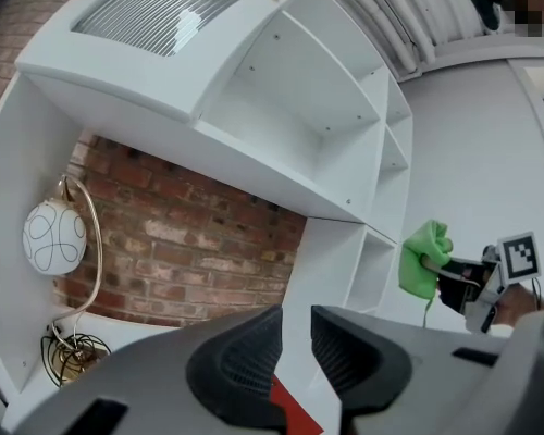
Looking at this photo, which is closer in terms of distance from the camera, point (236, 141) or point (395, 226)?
point (236, 141)

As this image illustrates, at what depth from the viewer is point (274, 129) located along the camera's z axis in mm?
492

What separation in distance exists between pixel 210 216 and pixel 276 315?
0.444m

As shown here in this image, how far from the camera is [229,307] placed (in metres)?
0.537

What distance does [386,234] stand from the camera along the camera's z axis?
458 mm

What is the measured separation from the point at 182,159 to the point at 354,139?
48.7cm

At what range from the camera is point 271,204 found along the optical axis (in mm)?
588

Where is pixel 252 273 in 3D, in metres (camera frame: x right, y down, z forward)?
(-0.071, 0.201, 0.575)

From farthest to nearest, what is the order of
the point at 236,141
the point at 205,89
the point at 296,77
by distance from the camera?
the point at 296,77 → the point at 236,141 → the point at 205,89

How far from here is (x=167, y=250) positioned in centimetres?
43.7

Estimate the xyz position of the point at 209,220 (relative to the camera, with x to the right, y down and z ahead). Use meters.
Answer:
(-0.189, 0.007, 0.491)

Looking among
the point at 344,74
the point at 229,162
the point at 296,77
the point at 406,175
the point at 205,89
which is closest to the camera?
the point at 205,89

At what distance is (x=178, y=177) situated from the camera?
1.442 feet

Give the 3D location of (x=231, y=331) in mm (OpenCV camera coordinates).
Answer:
(-21, 54, 69)

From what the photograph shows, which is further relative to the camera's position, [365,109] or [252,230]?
[252,230]

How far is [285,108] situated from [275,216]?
38.2cm

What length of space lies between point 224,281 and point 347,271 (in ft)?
1.279

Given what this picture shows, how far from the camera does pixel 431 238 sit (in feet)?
0.576

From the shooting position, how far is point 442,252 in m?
0.158

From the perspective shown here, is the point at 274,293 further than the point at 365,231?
Yes

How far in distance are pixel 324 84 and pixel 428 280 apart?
0.510m

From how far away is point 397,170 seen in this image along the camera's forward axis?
0.570 m

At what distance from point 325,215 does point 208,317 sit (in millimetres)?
513
